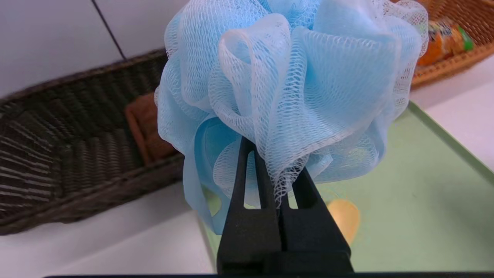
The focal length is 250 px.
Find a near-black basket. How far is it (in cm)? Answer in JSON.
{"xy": [89, 193], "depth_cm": 24.9}
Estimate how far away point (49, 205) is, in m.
0.24
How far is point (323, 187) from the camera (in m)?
0.34
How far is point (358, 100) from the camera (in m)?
0.12
